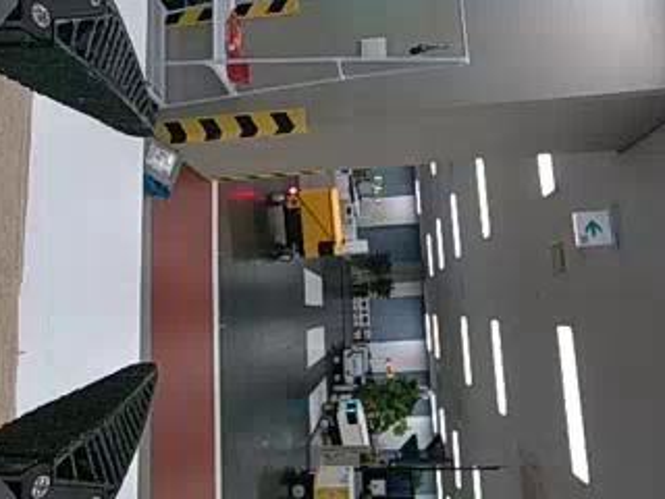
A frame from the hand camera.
Who's farther from the camera here, point (557, 323) or point (225, 427)? Tell me briefly.
Farther: point (557, 323)
depth check: point (242, 198) beyond point (645, 452)? Return a boolean.
true
Report the depth value at point (343, 456). Tell me briefly.
Roughly 6.35 m from the viewpoint.
